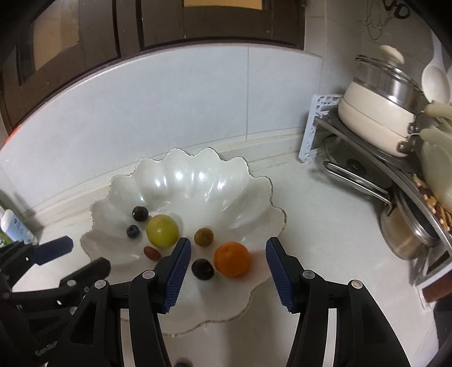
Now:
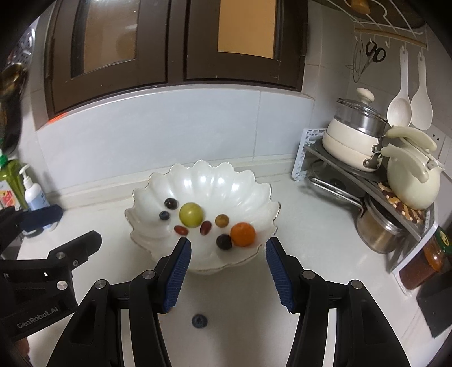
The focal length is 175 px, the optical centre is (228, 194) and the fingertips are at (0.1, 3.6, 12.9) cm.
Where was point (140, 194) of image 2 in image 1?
[99, 209]
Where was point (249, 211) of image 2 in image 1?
[241, 219]
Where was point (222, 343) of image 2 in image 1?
out of view
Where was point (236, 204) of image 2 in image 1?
[224, 208]
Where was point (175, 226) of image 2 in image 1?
[144, 247]
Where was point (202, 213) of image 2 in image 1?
[176, 227]
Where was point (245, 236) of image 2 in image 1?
[235, 266]
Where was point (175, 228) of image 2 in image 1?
[144, 250]
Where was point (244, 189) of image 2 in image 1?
[235, 186]
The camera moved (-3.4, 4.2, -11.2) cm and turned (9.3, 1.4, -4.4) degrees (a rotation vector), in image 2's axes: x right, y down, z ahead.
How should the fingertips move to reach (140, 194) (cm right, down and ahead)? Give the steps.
Same point in image 1: (99, 209)
Lens distortion: too large to triangulate
Estimated depth: about 32.5 cm
Right of the camera: about -18.0 cm
Down from the camera: about 0.2 cm
Offset = (right, down, depth) - fingertips = (-18.0, 0.2, 32.5) - (0.1, 3.6, 12.9) = (-18.1, -3.4, 19.6) cm
Would the fingertips close on that exact spot? no
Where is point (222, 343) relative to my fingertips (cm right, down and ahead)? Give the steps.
Same point in image 1: out of view, so can't triangulate
Estimated depth: about 17.6 cm
Right of the camera: about -0.8 cm
Down from the camera: about 20.9 cm
Offset = (right, down, depth) - fingertips = (-0.8, 20.9, 17.6) - (0.1, 3.6, 12.9) = (-0.9, 17.3, 4.7) cm
Would the fingertips close on that exact spot? no
